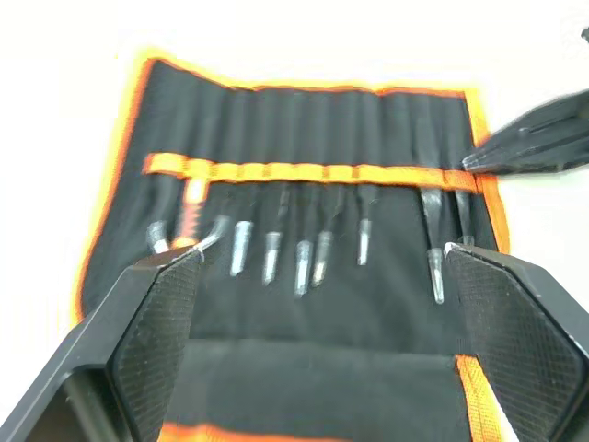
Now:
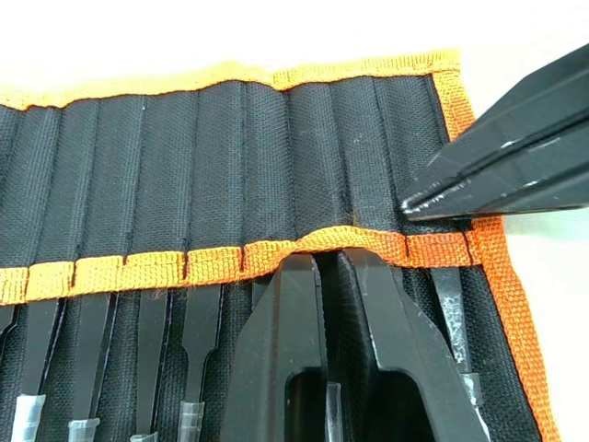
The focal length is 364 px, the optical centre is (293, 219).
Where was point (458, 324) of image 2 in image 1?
[466, 220]
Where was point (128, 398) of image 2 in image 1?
[296, 230]
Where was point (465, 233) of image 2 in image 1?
[476, 179]
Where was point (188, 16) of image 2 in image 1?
[335, 51]
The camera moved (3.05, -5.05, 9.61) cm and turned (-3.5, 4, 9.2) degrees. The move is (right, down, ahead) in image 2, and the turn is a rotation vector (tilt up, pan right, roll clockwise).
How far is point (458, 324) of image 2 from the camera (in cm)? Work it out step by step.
Same point in image 1: (466, 220)
Lens distortion: small
Corrected for the turn = (466, 220) rotated by (3.5, -4, -9.2) degrees = (433, 173)
Disparity in y = 173 − 324 = -151 px
Pixels from centre = 173 − 219 = -46 px
Depth = (focal length × move down − pixels from centre × move ahead) ÷ disparity = (364 × (-5.05) − (-46) × 9.61) ÷ (-151) = (-1838.2 − (-442.06)) ÷ (-151) = -1396.14 ÷ (-151) = 9.2 cm
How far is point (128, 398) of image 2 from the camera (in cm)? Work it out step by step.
Same point in image 1: (296, 230)
Lens distortion: small
Corrected for the turn = (296, 230) rotated by (3.5, -4, -9.2) degrees = (271, 209)
Disparity in y = 209 − 398 = -189 px
Pixels from centre = 209 − 219 = -10 px
Depth = (focal length × move down − pixels from centre × move ahead) ÷ disparity = (364 × (-5.05) − (-10) × 9.61) ÷ (-189) = (-1838.2 − (-96.1)) ÷ (-189) = -1742.1 ÷ (-189) = 9.2 cm
